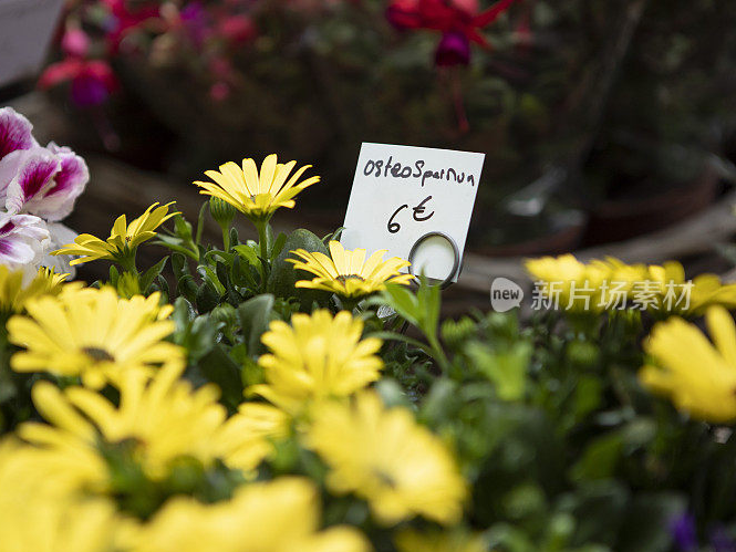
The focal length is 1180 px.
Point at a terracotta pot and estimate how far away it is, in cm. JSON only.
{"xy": [650, 210], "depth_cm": 109.9}
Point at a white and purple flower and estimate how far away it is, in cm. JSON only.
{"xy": [48, 184], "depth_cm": 50.8}
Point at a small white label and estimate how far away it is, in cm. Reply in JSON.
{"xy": [414, 205], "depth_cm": 51.3}
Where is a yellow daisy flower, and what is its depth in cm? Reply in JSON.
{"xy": [134, 419], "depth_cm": 35.9}
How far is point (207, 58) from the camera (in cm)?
94.2
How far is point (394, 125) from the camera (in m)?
0.913
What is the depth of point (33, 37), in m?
0.696
